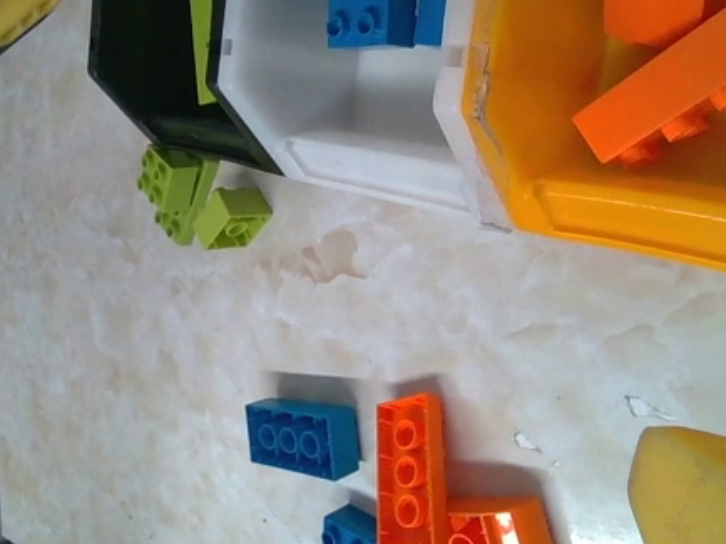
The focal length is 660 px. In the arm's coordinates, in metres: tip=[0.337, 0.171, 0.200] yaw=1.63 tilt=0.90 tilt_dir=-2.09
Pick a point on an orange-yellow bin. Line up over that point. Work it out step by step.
Orange-yellow bin: at (641, 221)
Spot straight below the gripper: (705, 310)
Gap right in the image ≈ -0.006 m
Gap up in the image ≈ 0.030 m
Image right, in the arm's axes = (cos(yaw), sin(yaw)) = (cos(1.63), sin(1.63)) = (-0.059, 0.998)
Image up, in the arm's axes = (-sin(yaw), cos(yaw)) = (-0.998, -0.059)
Move = gap right × image right + gap up × image up = -0.006 × (-0.059, 0.998) + 0.030 × (-0.998, -0.059) = (-0.030, -0.008) m
Target = tip + move = (0.337, 0.171) + (-0.030, -0.008) = (0.307, 0.163) m
Length of the move = √((-0.030)² + (-0.008)²) = 0.031 m
Lined up before moving (within 0.02 m)? 0.031 ≥ 0.02, so no
